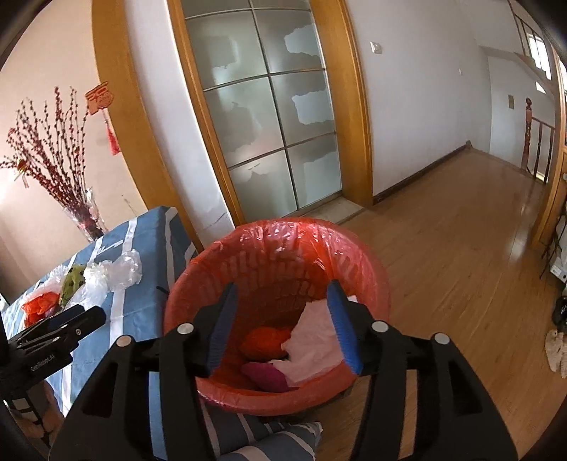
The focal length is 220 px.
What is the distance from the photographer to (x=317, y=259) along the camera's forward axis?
0.35 metres

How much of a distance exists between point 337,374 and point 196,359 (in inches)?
5.69

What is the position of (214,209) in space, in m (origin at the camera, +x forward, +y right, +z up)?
(1.050, -0.342, 0.108)

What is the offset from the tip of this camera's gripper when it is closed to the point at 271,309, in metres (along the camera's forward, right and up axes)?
(0.309, -0.026, -0.126)

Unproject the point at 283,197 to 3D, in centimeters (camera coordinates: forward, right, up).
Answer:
(157.9, 0.2, 24.3)

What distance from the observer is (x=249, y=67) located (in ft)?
3.38

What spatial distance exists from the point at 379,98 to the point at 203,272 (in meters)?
1.55

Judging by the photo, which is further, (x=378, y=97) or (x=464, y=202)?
(x=464, y=202)

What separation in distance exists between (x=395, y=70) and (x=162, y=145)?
1649 mm

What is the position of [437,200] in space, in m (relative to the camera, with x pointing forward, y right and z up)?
(1.508, 1.312, 0.257)

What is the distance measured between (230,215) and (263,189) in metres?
0.45

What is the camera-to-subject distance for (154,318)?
0.749 ft

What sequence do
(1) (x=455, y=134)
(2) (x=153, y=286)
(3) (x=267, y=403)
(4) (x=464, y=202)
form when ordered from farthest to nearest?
(1) (x=455, y=134) → (4) (x=464, y=202) → (2) (x=153, y=286) → (3) (x=267, y=403)

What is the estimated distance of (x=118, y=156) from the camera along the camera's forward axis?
2.295ft

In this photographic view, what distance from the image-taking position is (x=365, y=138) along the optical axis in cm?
129.3

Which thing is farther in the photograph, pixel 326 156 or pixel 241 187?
pixel 326 156

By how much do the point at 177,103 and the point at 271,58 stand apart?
0.72 meters

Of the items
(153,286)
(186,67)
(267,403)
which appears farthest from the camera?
(186,67)

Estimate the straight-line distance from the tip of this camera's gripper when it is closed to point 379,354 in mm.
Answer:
75

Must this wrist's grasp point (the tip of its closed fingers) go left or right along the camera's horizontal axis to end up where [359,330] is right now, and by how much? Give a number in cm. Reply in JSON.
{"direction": "right", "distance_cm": 2.9}

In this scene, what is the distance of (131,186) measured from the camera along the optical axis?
2.594ft

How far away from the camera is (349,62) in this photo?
1.02m

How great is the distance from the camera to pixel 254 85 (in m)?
1.10

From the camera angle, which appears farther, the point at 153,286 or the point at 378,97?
the point at 378,97

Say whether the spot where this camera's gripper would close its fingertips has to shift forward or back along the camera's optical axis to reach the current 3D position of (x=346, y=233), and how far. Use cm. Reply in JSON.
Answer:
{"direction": "forward", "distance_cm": 16.6}

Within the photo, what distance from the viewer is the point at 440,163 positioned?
6.599 ft

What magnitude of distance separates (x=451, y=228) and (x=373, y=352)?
5.453 feet
